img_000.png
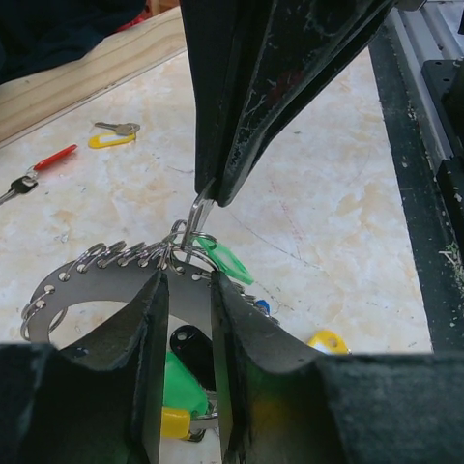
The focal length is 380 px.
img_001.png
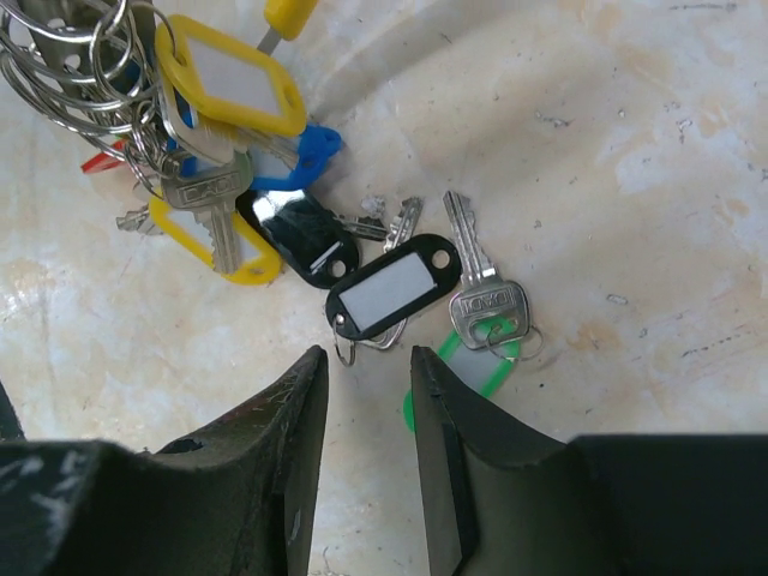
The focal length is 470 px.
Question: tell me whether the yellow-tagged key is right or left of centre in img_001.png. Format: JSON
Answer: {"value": "left"}

